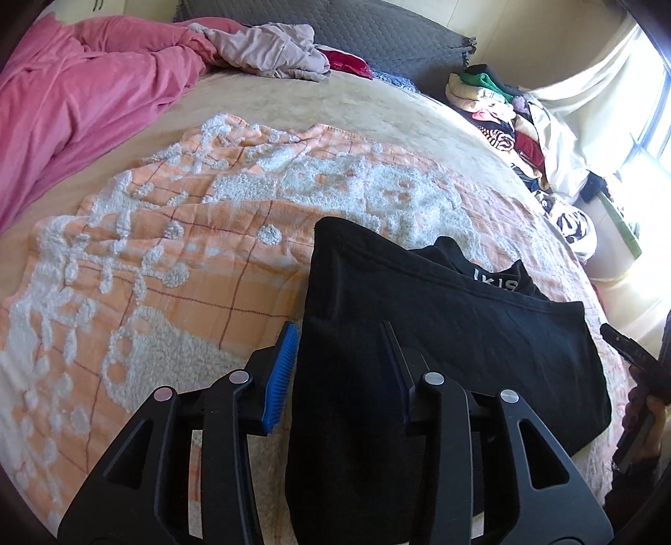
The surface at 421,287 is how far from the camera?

Roughly 18.8 cm

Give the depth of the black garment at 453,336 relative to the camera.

Roughly 17.5 cm

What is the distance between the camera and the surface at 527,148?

Roughly 116.8 cm

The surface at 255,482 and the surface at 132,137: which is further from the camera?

The surface at 132,137

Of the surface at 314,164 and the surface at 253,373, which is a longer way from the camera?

The surface at 314,164

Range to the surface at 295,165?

Roughly 30.0 cm

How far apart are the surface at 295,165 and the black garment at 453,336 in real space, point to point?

Roughly 25.7 cm

